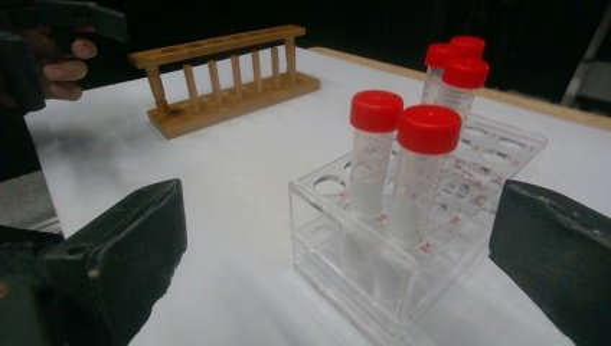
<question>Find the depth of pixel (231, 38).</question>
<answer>41.3 cm from the camera.</answer>
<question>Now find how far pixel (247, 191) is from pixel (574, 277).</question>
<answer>Somewhere around 24.3 cm.</answer>
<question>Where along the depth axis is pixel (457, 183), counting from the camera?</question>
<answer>Around 17.2 cm.</answer>
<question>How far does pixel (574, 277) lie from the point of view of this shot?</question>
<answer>Roughly 6.6 cm.</answer>
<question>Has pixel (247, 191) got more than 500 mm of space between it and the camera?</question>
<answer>Nope.</answer>
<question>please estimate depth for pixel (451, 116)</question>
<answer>Somewhere near 10.9 cm.</answer>
